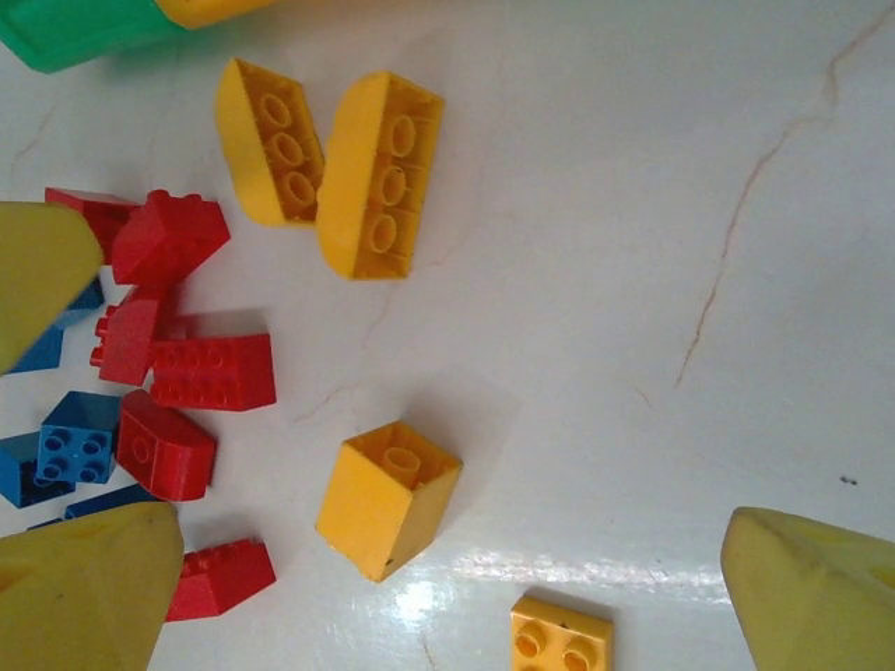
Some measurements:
In reality, the yellow block lego is 0.043 meters wide.
From the look of it, the yellow block lego is 0.174 meters from the camera.
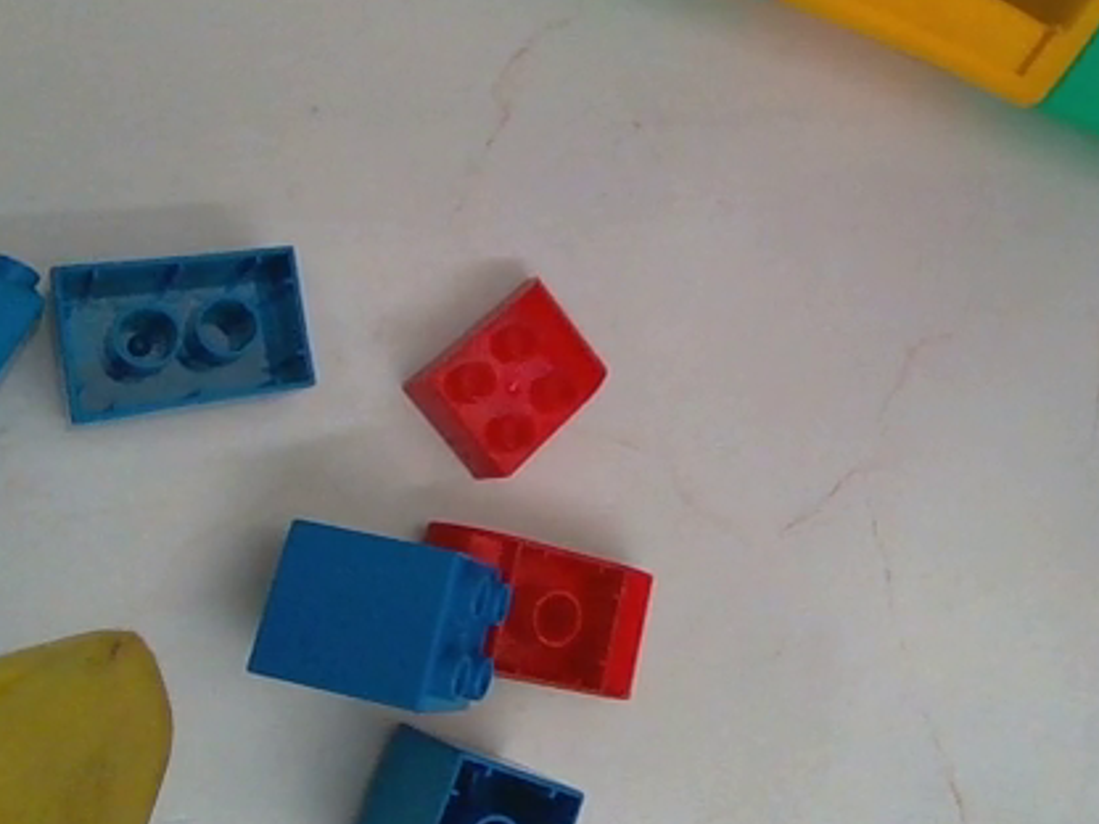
In reality, one of the loose legos is 0.044 meters wide.
From the look of it, the loose legos is 0.257 meters from the camera.
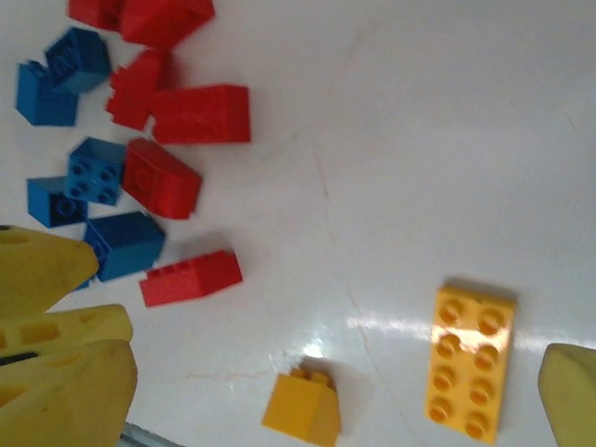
In reality, the small yellow brick near (303,408) is 0.040 meters wide.
From the look of it, the flat yellow brick near (469,361) is 0.172 meters from the camera.
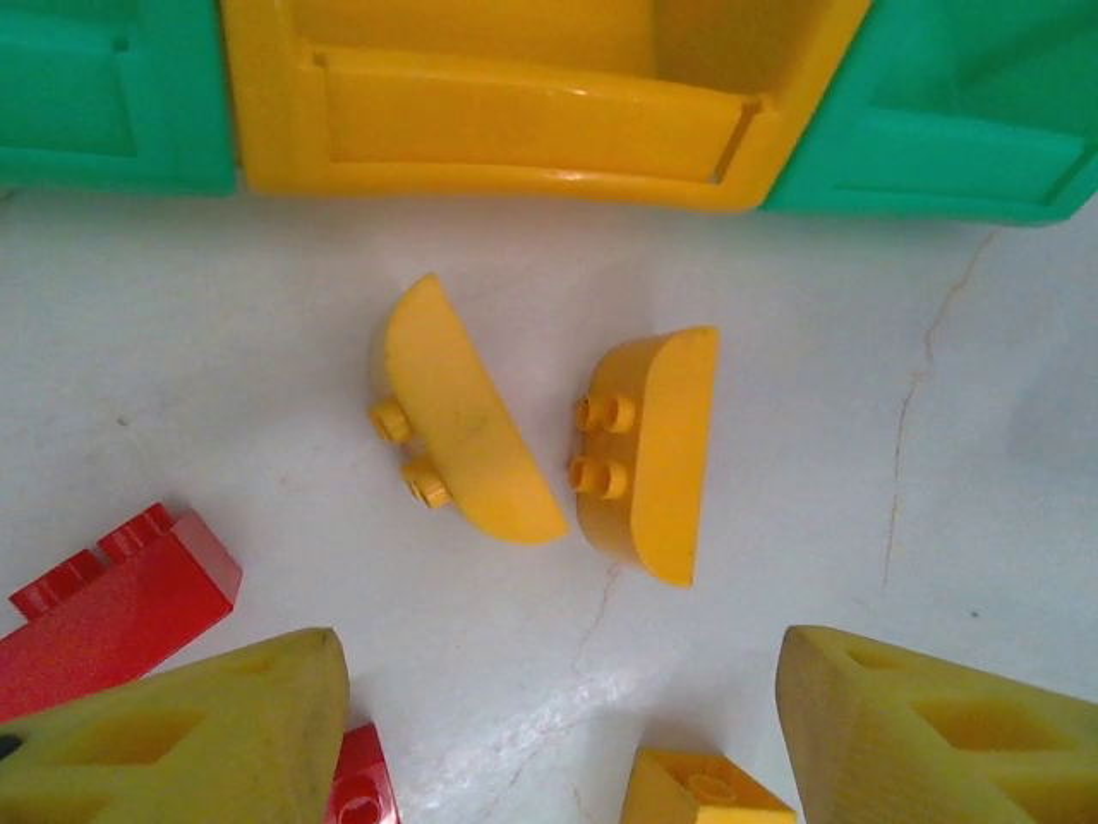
From the look of it, the orange-yellow bin is 0.133 meters from the camera.
